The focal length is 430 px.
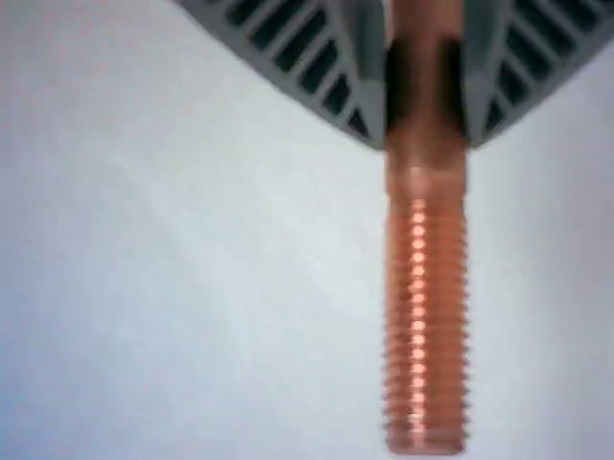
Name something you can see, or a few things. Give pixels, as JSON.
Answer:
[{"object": "bolt", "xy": [424, 317]}]

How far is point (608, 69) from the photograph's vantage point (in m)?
0.15
